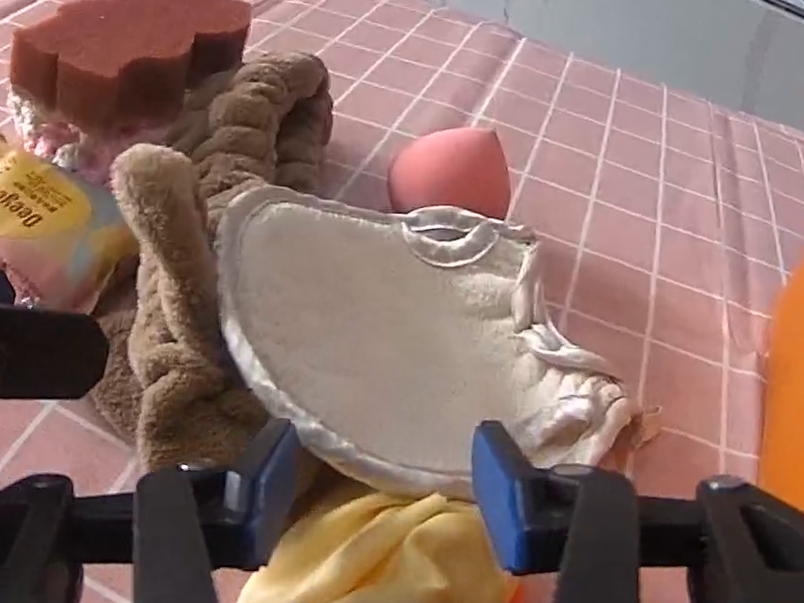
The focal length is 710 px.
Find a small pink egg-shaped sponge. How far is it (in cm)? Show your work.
Location: (449, 164)
Endpoints: (390, 166), (508, 174)
Size in pixels = sqrt((508 - 390)^2 + (174 - 166)^2) = 118 px
True size ≈ 4.9 cm
Depth = focal length * true size / size in pixels = 710 * 4.9 / 118 = 29.5 cm
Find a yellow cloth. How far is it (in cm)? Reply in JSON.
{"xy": [361, 554], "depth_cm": 14.7}
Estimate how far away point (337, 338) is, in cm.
20.1
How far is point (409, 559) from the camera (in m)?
0.15
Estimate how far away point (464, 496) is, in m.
0.17
